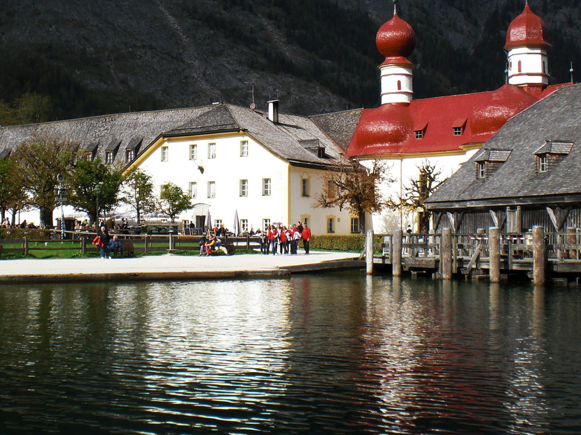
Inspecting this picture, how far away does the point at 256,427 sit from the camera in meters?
10.3

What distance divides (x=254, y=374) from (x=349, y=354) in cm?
247

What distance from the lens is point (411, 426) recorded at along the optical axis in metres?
10.3

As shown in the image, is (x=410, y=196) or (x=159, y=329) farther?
(x=410, y=196)

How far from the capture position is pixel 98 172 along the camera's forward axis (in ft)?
188

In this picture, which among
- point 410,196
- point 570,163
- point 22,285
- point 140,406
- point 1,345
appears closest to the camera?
point 140,406

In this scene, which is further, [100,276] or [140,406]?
[100,276]

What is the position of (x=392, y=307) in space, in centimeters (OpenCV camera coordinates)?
(269, 238, 2315)

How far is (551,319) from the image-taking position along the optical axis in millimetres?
20274

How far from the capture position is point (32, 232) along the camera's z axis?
53.0 metres

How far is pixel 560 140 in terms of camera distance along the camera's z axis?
43.3m

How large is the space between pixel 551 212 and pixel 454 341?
24.8 m

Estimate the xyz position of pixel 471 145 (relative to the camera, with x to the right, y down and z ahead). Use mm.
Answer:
(13705, -5465, 66022)

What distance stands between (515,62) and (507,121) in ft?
60.5

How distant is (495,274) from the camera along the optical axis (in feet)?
104

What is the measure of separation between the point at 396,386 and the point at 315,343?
398 cm

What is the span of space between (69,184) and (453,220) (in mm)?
29015

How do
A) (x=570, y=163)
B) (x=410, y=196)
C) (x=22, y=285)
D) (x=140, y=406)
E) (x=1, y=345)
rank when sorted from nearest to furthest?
(x=140, y=406)
(x=1, y=345)
(x=22, y=285)
(x=570, y=163)
(x=410, y=196)

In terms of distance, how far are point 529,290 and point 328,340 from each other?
14.2 metres

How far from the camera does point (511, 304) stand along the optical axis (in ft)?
78.2

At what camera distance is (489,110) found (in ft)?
215

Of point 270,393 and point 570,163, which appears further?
point 570,163

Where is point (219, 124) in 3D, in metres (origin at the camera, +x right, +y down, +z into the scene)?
(-5.66, -7.36, 68.92)
